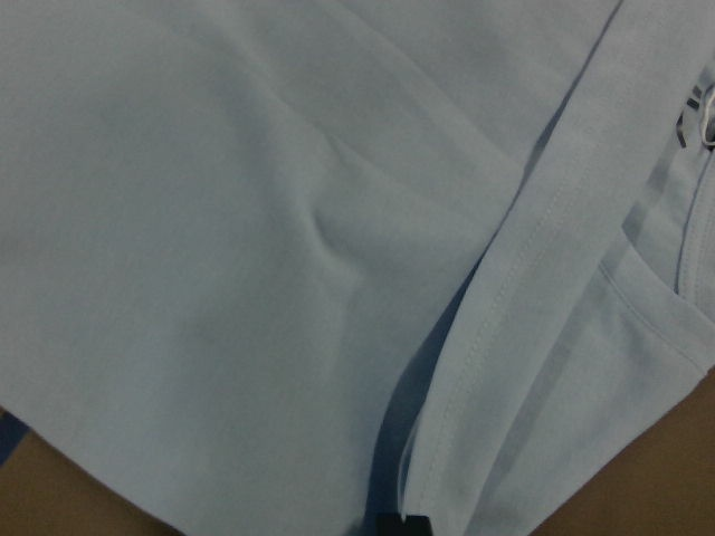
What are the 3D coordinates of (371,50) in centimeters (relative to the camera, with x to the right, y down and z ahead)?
(0.5, -8.7, 20.7)

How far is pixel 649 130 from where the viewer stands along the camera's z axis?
0.701 ft

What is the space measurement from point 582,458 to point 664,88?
0.514ft

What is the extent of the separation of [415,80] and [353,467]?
0.148 meters

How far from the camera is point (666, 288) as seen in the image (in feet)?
0.671

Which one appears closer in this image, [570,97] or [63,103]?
[63,103]

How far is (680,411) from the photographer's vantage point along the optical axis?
196 millimetres

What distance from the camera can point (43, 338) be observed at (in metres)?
0.169

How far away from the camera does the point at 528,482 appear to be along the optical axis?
18.2 cm

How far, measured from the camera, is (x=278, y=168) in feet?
0.629

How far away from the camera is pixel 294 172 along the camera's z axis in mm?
192

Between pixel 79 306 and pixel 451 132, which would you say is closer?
pixel 79 306

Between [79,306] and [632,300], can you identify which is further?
[632,300]

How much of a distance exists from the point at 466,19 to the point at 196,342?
0.553 feet

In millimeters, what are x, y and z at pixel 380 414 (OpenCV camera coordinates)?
(7, 51, 179)

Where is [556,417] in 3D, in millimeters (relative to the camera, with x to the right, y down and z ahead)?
(72, 55, 189)

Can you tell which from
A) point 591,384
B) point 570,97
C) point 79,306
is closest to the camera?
point 79,306

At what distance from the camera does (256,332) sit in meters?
0.178

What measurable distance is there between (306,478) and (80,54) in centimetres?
17.3

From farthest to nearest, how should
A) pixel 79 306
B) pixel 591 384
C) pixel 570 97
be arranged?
pixel 570 97 > pixel 591 384 > pixel 79 306

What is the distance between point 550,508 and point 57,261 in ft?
0.626

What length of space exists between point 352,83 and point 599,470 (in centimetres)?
17.3

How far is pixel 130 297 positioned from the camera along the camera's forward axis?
17.5 cm
